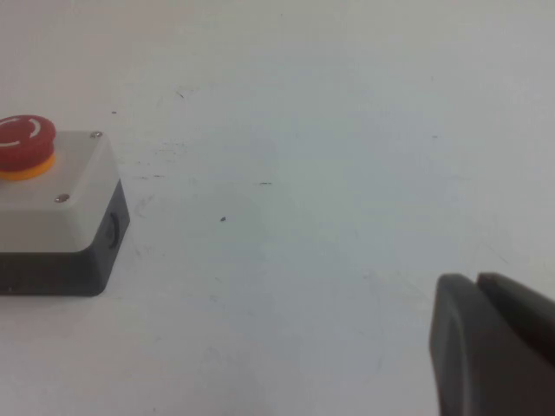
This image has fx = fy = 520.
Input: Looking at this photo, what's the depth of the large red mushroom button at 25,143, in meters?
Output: approximately 0.260 meters
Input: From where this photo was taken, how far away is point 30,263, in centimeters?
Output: approximately 27.7 centimeters
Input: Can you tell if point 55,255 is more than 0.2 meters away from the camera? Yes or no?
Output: yes
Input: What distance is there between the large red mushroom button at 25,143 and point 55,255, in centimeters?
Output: approximately 5.8 centimeters
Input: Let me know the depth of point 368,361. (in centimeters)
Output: approximately 25.4 centimeters
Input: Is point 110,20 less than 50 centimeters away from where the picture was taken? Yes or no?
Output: no
